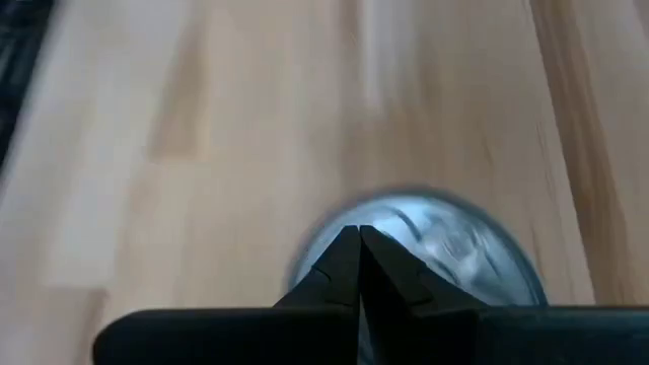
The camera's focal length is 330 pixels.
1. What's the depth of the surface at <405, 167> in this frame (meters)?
approximately 0.155 m
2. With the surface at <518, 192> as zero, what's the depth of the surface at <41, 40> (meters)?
approximately 0.098 m
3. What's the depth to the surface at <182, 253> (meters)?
approximately 0.166 m
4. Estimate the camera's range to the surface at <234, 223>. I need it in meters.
approximately 0.165 m
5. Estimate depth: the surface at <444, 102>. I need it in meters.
approximately 0.160 m
